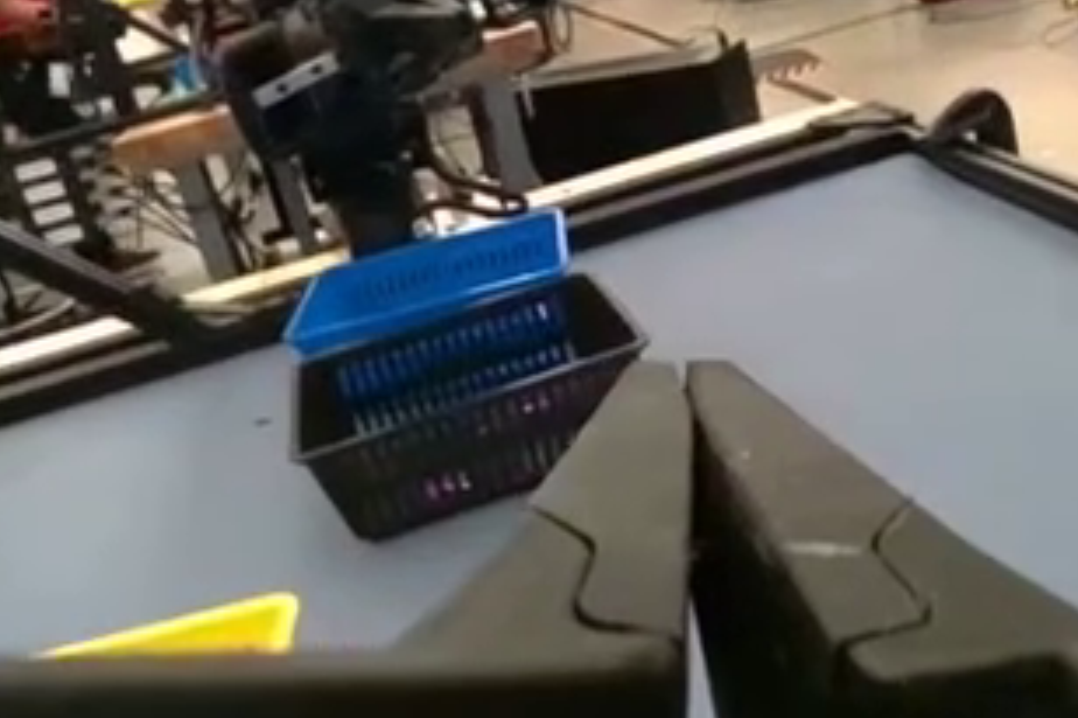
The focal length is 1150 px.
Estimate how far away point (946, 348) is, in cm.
51.8
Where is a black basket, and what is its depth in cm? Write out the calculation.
Pixel: (390, 432)
Opposite edges: (304, 464), (639, 352)
Span in the image = √((639 − 304)² + (464 − 352)²) = 353 px
Physical span ≈ 14.3 cm
Depth = focal length × physical span / span in the image = 1150 × 14.3 / 353 = 46.6 cm
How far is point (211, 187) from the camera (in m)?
2.071
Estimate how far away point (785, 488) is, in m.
0.077
